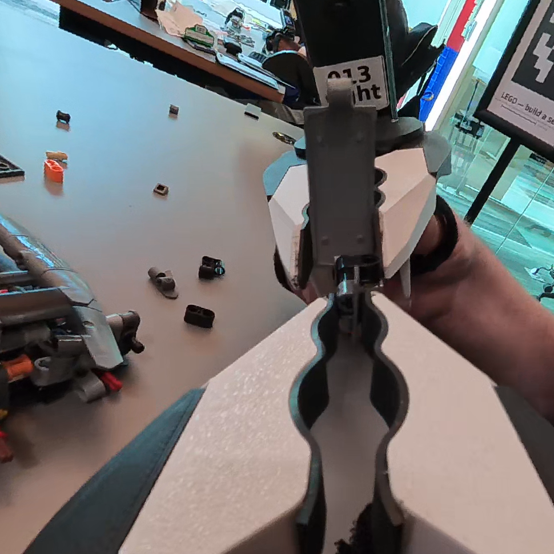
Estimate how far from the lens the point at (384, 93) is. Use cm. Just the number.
27.8
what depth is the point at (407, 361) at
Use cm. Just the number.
9.6
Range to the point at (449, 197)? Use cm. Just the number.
395.6
